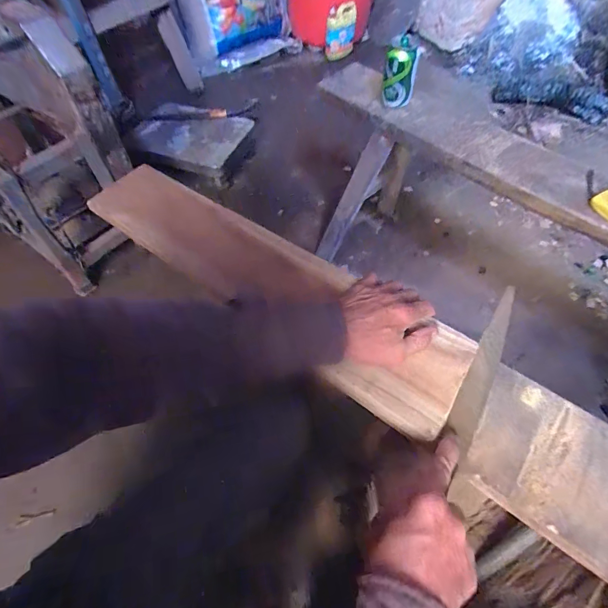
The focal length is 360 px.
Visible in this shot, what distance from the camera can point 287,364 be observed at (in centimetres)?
71.6

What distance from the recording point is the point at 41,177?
1012mm

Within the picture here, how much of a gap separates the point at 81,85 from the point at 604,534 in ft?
3.85

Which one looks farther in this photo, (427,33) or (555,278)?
(427,33)

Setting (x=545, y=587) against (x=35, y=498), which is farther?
(x=35, y=498)

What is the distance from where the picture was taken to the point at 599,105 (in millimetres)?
1538

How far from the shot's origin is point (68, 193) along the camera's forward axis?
1.04 metres

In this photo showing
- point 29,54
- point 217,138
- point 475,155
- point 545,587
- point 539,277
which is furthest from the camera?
point 217,138

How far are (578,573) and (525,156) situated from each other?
2.132 feet

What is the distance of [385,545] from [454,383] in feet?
0.62

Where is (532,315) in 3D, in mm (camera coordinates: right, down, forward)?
(618, 31, 981)

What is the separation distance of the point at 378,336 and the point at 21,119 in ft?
3.52

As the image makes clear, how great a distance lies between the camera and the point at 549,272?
1.11m

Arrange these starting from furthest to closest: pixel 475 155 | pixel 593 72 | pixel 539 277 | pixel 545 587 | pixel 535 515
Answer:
pixel 593 72 > pixel 539 277 > pixel 475 155 > pixel 545 587 > pixel 535 515

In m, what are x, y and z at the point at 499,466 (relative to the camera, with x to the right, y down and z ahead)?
(0.214, 0.178, 0.396)

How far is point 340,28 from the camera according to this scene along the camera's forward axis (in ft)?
5.77

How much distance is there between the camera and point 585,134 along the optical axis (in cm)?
151.5

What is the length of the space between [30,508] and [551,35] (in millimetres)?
2671

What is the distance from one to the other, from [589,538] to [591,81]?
7.094 ft

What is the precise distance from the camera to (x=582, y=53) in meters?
1.75

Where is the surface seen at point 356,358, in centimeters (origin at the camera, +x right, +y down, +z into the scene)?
(5.8, 6.1, 40.4)

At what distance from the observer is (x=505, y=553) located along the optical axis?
1.624 ft

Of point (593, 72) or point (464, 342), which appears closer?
point (464, 342)
